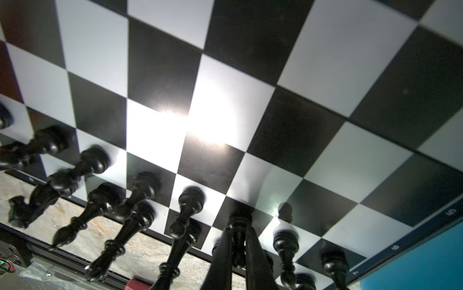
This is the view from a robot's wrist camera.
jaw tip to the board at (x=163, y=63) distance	9.1 centimetres
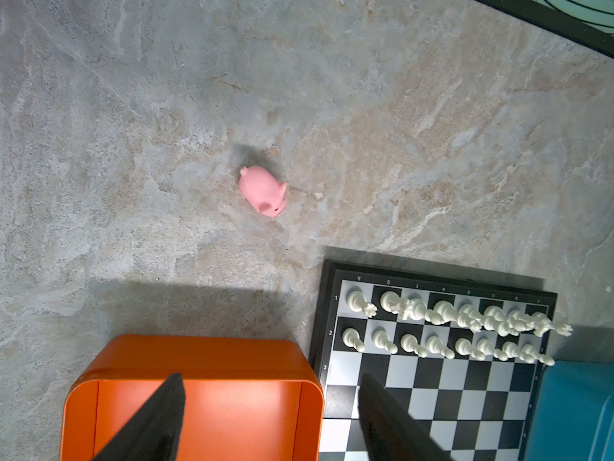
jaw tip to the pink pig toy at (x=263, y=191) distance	14.9 centimetres
